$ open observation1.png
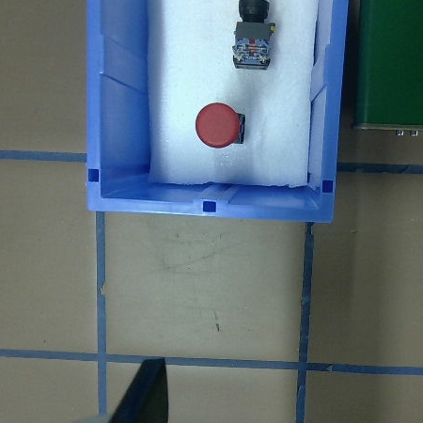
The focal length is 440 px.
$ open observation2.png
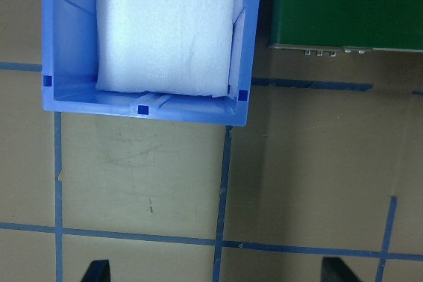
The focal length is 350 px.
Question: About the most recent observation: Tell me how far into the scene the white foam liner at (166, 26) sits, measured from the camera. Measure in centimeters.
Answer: 42.0 cm.

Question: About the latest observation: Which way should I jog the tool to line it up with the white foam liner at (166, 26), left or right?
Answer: Left.

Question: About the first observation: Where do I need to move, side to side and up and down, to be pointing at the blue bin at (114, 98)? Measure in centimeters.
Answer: 14.0 cm to the left and 13.0 cm up.

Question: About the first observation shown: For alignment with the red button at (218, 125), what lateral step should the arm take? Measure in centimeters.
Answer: 5.2 cm to the left.

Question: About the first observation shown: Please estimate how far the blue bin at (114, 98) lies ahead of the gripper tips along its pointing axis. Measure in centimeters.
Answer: 22.5 cm.

